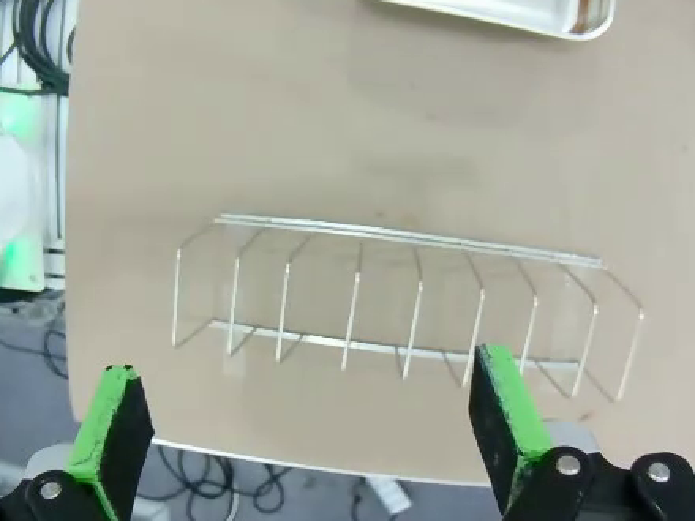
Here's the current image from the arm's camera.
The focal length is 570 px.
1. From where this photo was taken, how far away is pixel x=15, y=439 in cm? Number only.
150.1
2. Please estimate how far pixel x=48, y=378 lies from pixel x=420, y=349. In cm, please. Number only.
137.9
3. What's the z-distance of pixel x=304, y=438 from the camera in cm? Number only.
46.5
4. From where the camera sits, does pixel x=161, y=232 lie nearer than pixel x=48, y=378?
yep
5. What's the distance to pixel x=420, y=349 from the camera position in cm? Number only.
44.1
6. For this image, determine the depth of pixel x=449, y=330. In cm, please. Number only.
43.8
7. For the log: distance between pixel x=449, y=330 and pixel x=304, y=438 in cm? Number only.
15.1
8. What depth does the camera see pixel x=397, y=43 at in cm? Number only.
39.9
